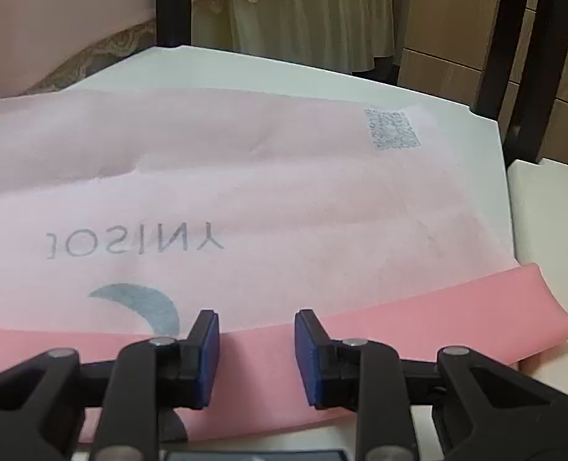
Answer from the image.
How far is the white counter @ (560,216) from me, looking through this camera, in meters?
0.259 m.

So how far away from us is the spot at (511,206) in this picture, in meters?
0.265 m.

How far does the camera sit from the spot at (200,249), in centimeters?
18.5 cm.

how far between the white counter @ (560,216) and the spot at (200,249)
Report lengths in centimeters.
22.4 cm.

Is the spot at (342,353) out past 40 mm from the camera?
Yes.

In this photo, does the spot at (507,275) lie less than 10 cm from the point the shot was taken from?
No.

